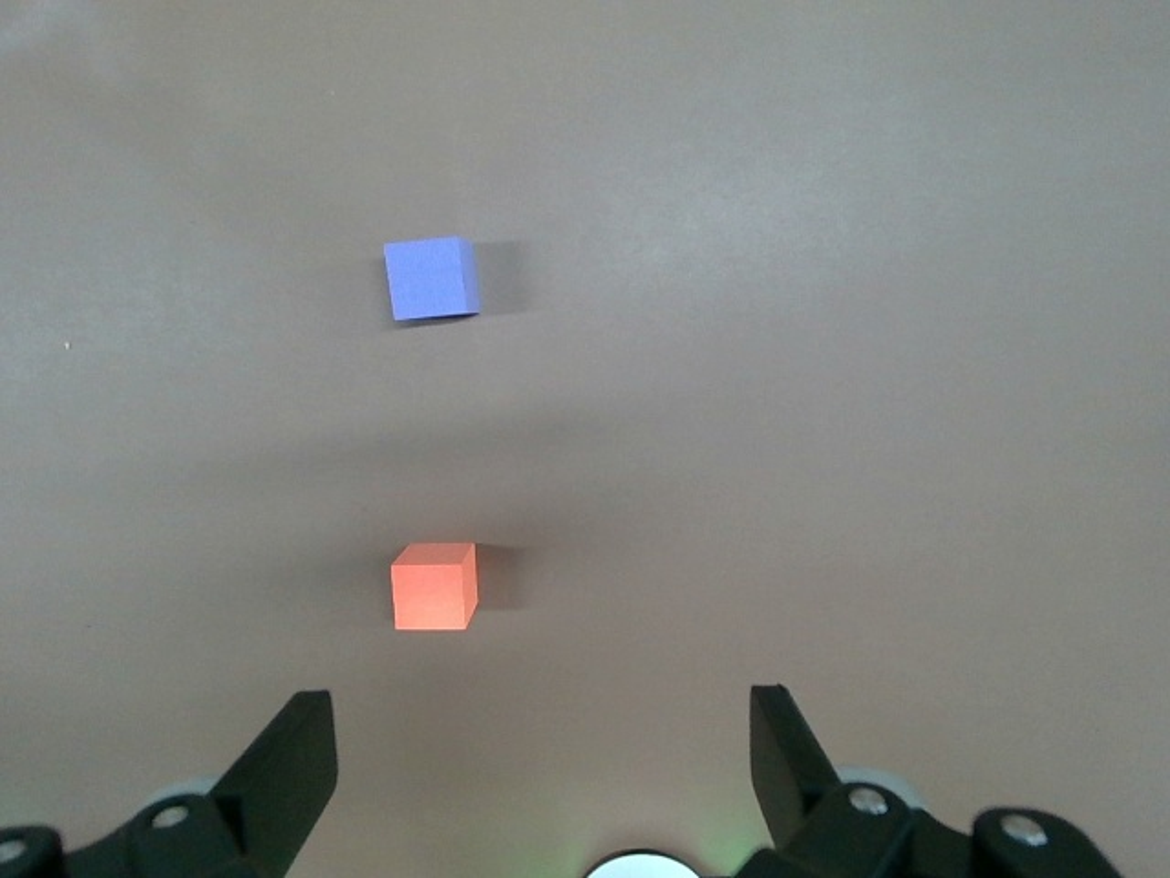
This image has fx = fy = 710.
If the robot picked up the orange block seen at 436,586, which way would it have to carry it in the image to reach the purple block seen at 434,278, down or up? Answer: up
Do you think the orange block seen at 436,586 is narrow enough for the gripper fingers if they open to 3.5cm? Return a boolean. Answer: false
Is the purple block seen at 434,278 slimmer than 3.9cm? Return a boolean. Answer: false
